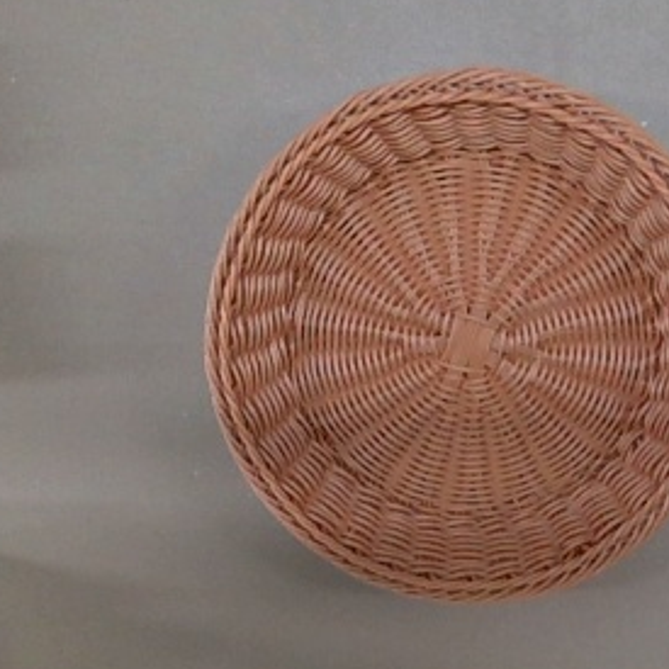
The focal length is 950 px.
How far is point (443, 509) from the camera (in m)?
0.58
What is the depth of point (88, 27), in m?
0.54
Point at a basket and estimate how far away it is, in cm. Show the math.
Pixel: (475, 329)
Opposite edges: (285, 523), (660, 148)
Apparent size = √((660 − 285)² + (523 − 148)²) = 530 px
Real size ≈ 29.1 cm
Depth = focal length × real size ÷ apparent size = 950 × 29.1 ÷ 530 = 52.2 cm
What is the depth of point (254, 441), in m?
0.54
